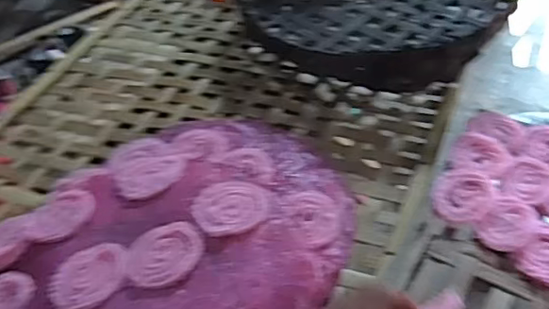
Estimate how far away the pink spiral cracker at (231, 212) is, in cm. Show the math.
Edge pixels: (191, 209), (270, 209)
Physical size ~ 8.9 cm
Size in the image = 270 - 191 = 79 px
Focal length ~ 570 px
Depth = focal length * physical size / size in the image = 570 * 8.9 / 79 = 64.2 cm
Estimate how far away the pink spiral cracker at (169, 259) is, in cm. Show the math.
Edge pixels: (127, 254), (202, 254)
Physical size ~ 7.8 cm
Size in the image = 202 - 127 = 75 px
Depth = focal length * physical size / size in the image = 570 * 7.8 / 75 = 59.3 cm
